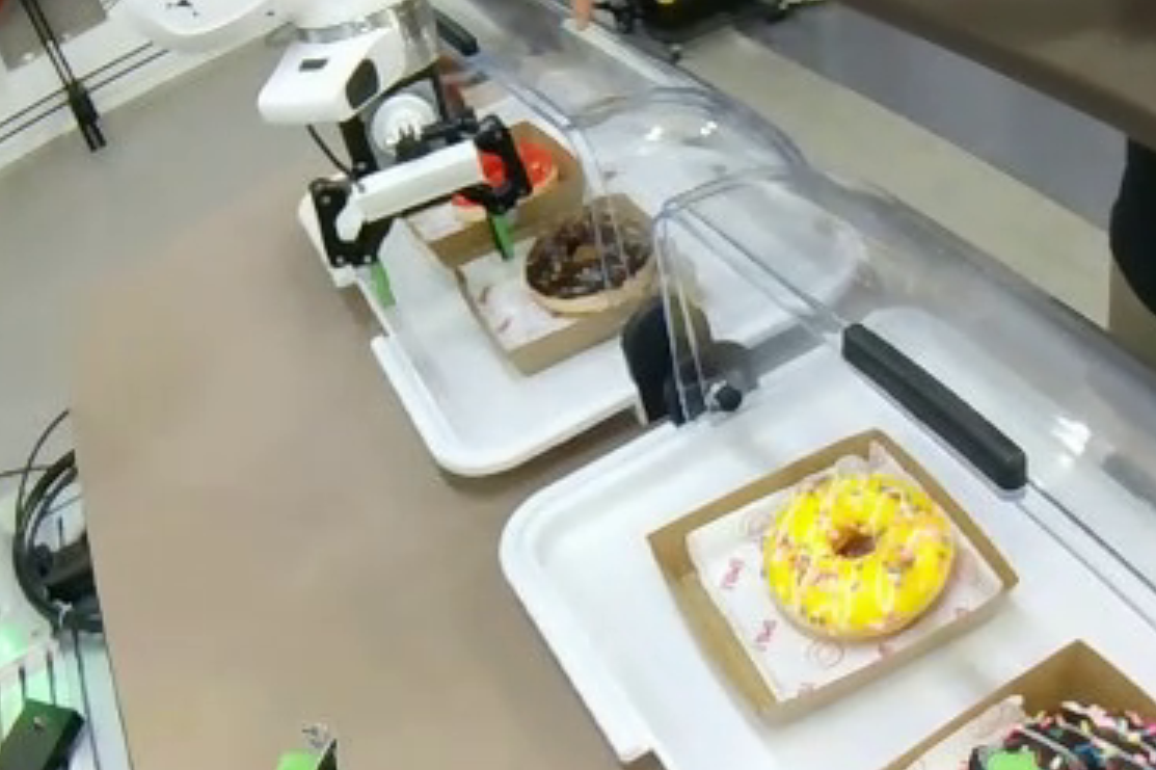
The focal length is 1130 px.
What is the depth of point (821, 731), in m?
0.51
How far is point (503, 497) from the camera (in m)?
0.68
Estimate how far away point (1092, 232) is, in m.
2.10
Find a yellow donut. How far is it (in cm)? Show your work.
Location: (861, 547)
Edge pixels: (764, 558), (955, 558)
Size in pixels = 955 - 764 = 191 px
True size ~ 9.5 cm
Distance = focal length * true size / size in pixels = 1130 * 9.5 / 191 = 56.2 cm
